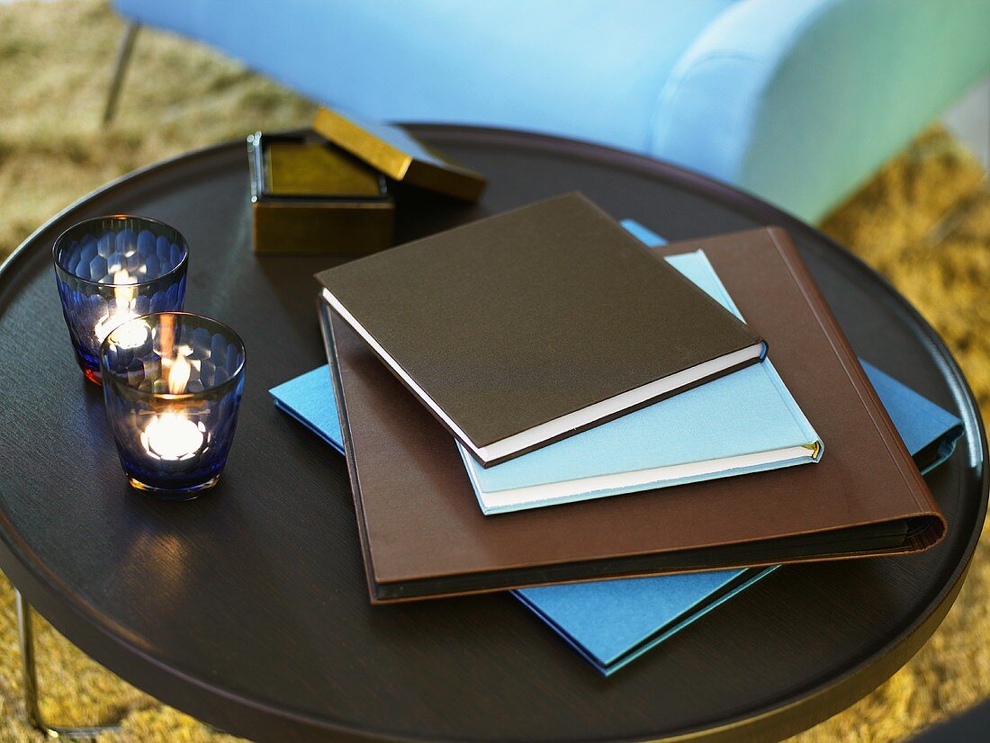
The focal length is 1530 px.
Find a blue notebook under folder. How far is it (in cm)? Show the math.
Position in the image: (662, 596)
Endpoints: (281, 408), (949, 453)
Span in the image = √((949 − 281)² + (453 − 408)²) = 670 px
Actual span ≈ 32.8 cm
Distance from the camera = focal length × actual span ÷ span in the image = 1530 × 32.8 ÷ 670 = 74.9 cm
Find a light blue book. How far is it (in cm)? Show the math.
Position in the image: (662, 434)
Endpoints: (478, 499), (787, 393)
Span in the image = √((787 − 478)² + (499 − 393)²) = 327 px
Actual span ≈ 16.6 cm
Distance from the camera = focal length × actual span ÷ span in the image = 1530 × 16.6 ÷ 327 = 77.7 cm
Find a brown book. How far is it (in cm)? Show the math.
Position in the image: (643, 524)
Endpoints: (360, 505), (900, 440)
Span in the image = √((900 − 360)² + (505 − 440)²) = 544 px
Actual span ≈ 27.3 cm
Distance from the camera = focal length × actual span ÷ span in the image = 1530 × 27.3 ÷ 544 = 76.8 cm
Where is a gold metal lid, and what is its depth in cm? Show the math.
Position in the image: (398, 156)
Endpoints: (315, 118), (481, 191)
Span in the image = √((481 − 315)² + (191 − 118)²) = 181 px
Actual span ≈ 12.2 cm
Distance from the camera = focal length × actual span ÷ span in the image = 1530 × 12.2 ÷ 181 = 103.1 cm
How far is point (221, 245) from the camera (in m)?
1.000
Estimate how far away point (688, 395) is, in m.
0.807
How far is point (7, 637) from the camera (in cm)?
107.2
